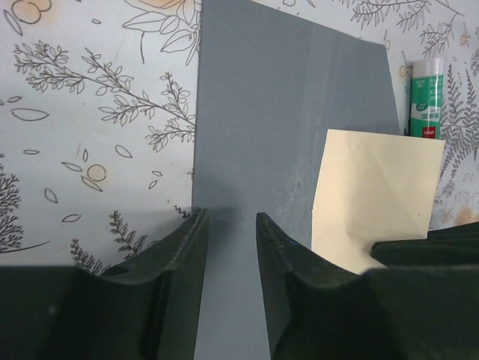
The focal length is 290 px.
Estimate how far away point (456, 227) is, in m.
0.189
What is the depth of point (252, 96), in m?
0.155
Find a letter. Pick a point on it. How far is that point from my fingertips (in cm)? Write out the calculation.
Where the fingertips would meet: pixel (230, 218), depth ~ 14.9 cm
Letter: pixel (374, 195), depth ~ 19.5 cm
Forward = object depth - fingertip depth = 19.5 - 14.9 = 4.6 cm
Right of the fingertips ~ 9.5 cm
Down from the fingertips ~ -1.0 cm
Total distance = sqrt(forward**2 + right**2 + down**2) = sqrt(4.6**2 + 9.5**2 + (-1.0)**2) = 10.6 cm
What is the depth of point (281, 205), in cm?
17.8
